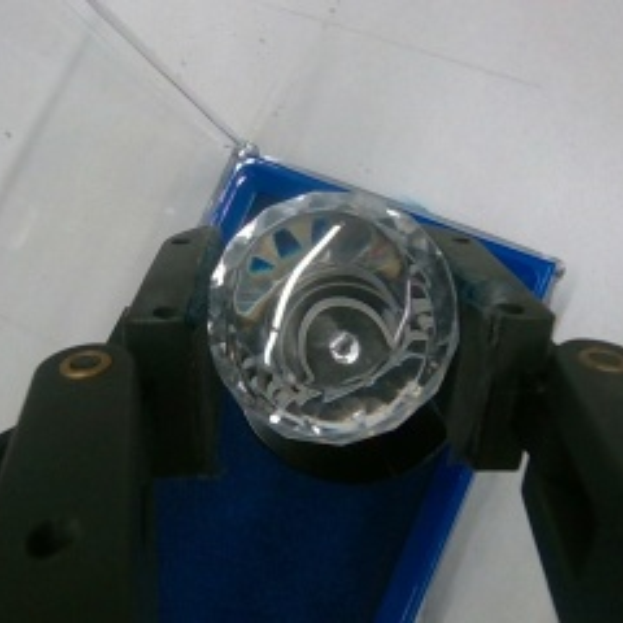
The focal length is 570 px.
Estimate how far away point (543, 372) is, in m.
0.082
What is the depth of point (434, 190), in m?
0.154
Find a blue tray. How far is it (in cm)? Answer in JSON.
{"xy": [289, 546], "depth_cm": 13.0}
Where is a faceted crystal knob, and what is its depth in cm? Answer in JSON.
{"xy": [359, 305], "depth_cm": 9.6}
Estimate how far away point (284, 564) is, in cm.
13.0
